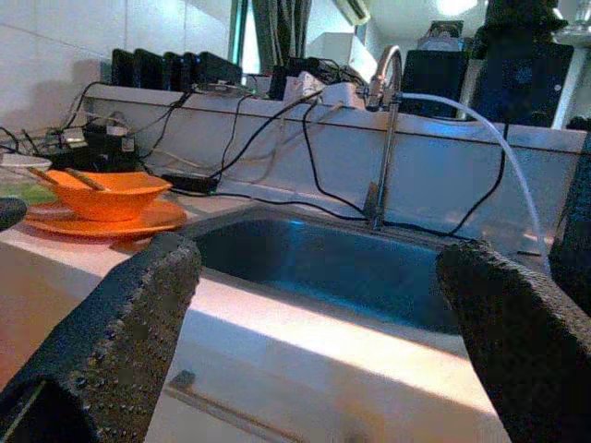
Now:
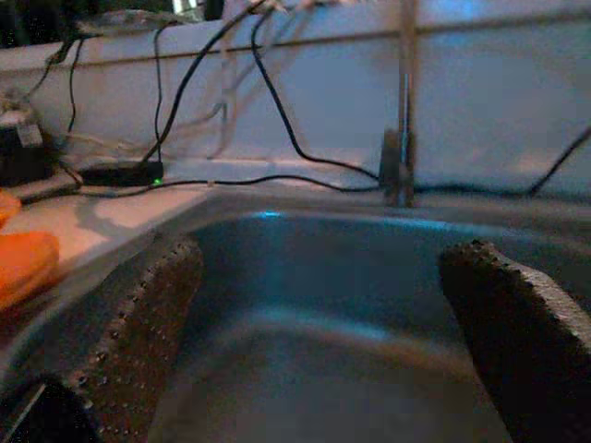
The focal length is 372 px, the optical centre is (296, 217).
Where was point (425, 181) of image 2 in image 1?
[390, 219]
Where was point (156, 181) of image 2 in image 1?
[211, 191]
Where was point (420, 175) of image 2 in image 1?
[387, 215]
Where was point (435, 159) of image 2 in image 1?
[398, 207]
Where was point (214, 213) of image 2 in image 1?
[258, 214]
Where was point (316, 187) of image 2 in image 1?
[323, 213]
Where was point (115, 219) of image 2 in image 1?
[195, 206]
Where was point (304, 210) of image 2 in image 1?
[314, 222]
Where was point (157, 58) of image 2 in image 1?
[236, 114]
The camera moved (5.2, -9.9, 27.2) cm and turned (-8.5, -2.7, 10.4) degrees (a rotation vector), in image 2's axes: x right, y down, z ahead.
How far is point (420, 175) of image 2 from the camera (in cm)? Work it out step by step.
Match in image 1: (387, 215)
Lens distortion: small
Without the rotation = (387, 215) rotated by (8.5, 2.7, -10.4) degrees = (400, 141)
Parallax in y = 141 − 175 = -34 px
Pixels from centre = 141 − 217 = -76 px
Depth = (focal length × move down − pixels from centre × move ahead) ÷ parallax = (372 × (-9.9) − (-76) × 27.2) ÷ (-34) = (-3682.8 − (-2067.2)) ÷ (-34) = -1615.6 ÷ (-34) = 47.5 cm
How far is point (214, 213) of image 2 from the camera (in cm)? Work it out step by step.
Match in image 1: (258, 214)
Lens distortion: small
Without the rotation = (258, 214) rotated by (8.5, 2.7, -10.4) degrees = (270, 164)
Parallax in x = 270 − 214 = 56 px
Pixels from centre = 270 − 296 = -26 px
Depth = (focal length × move right − pixels from centre × move ahead) ÷ parallax = (372 × 5.2 − (-26) × 27.2) ÷ 56 = (1934.4 − (-707.2)) ÷ 56 = 2641.6 ÷ 56 = 47.2 cm
